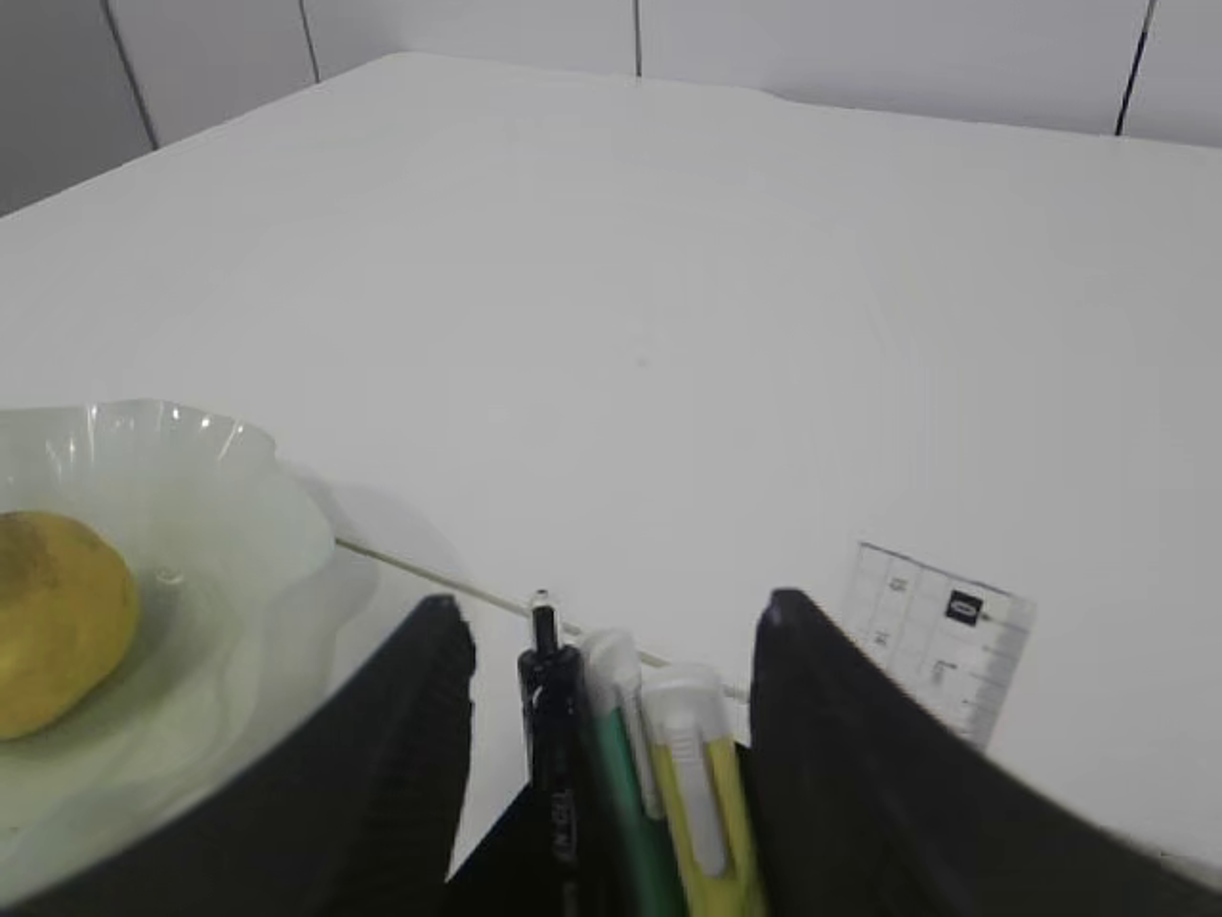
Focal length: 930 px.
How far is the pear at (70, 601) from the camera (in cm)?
30.4
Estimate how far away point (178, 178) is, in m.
0.739
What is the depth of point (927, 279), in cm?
54.1
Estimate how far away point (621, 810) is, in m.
0.180
